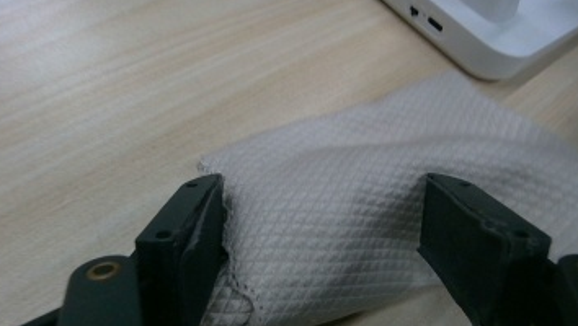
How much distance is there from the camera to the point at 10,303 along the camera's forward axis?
3.72 inches

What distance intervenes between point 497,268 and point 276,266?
44 millimetres

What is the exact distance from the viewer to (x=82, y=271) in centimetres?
6.4

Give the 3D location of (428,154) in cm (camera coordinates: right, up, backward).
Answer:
(3.8, 0.2, -9.5)

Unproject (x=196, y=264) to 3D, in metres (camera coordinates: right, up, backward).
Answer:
(-0.019, -0.021, -0.071)

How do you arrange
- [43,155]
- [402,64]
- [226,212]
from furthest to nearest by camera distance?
[402,64]
[43,155]
[226,212]

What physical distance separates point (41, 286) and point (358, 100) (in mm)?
125

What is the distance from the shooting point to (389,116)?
12.8cm

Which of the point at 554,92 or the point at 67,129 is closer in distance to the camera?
the point at 67,129

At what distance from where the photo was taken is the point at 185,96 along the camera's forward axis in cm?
13.9

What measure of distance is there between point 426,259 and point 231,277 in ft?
0.162

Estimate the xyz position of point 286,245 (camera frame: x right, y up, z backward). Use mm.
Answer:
(-1, -19, -80)

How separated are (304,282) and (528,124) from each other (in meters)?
0.100

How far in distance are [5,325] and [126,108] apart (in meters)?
0.076

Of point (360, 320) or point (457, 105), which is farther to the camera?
point (457, 105)

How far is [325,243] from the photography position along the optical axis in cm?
8.1

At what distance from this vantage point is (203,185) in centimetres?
8.6

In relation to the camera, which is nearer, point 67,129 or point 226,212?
point 226,212

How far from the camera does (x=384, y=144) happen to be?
0.338 ft

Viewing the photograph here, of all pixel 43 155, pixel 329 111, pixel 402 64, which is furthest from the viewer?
pixel 402 64

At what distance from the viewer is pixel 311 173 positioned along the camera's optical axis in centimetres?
9.2

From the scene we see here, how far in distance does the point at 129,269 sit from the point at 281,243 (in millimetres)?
32

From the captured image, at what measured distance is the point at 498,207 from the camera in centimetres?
7.4
